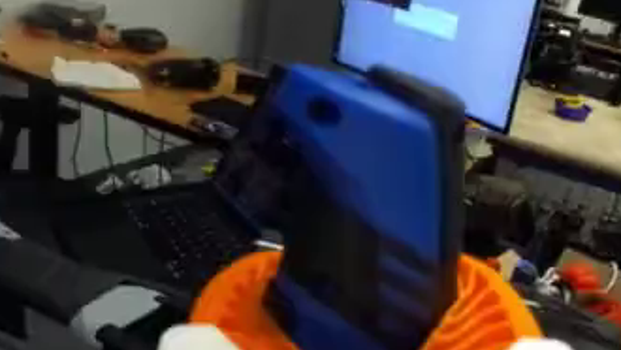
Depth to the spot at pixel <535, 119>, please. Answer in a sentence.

I'd say 2.25 m.

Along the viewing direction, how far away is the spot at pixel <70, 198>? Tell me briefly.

Looks like 0.95 m.

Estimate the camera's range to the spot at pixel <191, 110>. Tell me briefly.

Estimated at 1.70 m.

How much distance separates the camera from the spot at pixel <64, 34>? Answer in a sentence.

That's 2.17 m.

